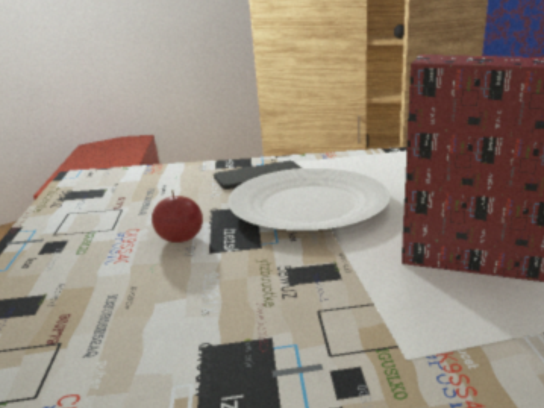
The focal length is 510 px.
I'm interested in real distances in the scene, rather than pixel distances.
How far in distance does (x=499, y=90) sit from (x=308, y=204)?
1.099ft

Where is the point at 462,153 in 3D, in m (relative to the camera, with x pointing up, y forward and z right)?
(0.050, 0.488, 0.188)

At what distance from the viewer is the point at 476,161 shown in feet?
1.591

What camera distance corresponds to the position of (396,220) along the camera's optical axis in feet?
2.193

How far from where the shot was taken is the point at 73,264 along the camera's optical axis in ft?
2.053

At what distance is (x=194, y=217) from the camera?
636 mm

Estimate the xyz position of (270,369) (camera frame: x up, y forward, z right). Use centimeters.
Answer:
(-13.9, 42.4, -0.1)

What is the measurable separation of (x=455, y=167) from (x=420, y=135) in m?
0.048

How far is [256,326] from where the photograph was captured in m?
0.481

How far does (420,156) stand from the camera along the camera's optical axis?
1.662 ft

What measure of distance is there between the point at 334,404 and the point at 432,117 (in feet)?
0.930

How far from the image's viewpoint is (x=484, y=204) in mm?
497

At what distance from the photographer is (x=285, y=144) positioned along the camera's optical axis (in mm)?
2268

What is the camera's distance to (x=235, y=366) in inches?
17.02

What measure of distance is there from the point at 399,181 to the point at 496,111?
34.4 centimetres

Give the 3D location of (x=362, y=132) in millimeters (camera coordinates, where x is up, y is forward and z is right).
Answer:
(305, 2179, 391)
